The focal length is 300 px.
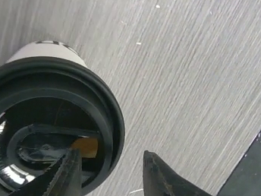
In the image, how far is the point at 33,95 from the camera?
14.4cm

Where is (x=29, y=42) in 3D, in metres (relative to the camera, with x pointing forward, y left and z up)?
(0.249, 0.085, 0.046)

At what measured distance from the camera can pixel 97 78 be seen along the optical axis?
15.7 centimetres

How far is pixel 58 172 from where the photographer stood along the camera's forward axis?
0.354ft

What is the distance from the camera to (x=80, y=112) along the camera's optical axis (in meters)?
0.156

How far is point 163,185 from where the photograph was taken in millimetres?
95

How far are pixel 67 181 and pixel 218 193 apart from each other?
311 mm

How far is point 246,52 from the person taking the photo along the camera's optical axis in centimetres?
29.7

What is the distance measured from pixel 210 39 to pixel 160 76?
5.7 cm

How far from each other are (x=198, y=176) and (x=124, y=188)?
8.9cm

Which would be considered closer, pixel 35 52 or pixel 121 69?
pixel 35 52

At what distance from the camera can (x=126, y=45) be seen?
269 mm

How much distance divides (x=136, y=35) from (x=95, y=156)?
0.135 meters

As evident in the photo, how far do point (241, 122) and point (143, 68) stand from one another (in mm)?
133

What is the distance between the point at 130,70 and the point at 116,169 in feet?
0.371

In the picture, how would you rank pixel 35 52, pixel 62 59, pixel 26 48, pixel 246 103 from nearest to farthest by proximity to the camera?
pixel 62 59, pixel 35 52, pixel 26 48, pixel 246 103

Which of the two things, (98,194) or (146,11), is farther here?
(98,194)

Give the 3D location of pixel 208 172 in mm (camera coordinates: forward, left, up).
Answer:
(350, -92, -88)

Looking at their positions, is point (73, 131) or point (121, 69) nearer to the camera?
point (73, 131)

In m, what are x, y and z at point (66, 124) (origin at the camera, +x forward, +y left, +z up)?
(0.157, 0.034, -0.014)

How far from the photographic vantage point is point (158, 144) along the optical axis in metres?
0.319

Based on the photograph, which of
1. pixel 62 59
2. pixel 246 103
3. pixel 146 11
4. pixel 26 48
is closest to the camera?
pixel 62 59

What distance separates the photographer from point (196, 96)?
12.01 inches
